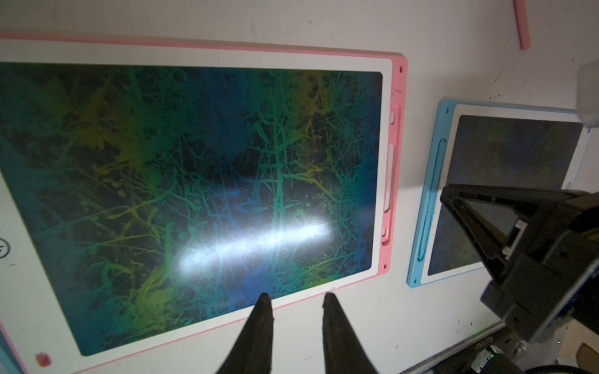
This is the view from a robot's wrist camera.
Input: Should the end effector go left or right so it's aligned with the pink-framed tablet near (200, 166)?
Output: Left
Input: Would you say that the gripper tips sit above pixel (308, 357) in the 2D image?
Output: Yes
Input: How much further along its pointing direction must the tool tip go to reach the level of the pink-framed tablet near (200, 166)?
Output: Approximately 7 centimetres
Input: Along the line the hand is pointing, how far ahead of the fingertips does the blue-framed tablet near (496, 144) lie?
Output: Approximately 16 centimetres
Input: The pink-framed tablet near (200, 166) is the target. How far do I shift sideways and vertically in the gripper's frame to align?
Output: 6 centimetres to the left, 4 centimetres up
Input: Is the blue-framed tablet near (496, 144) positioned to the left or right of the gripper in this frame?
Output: Right
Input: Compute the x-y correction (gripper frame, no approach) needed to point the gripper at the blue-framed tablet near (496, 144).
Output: 22 centimetres to the right, 2 centimetres up
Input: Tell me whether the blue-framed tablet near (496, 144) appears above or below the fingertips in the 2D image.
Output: Above
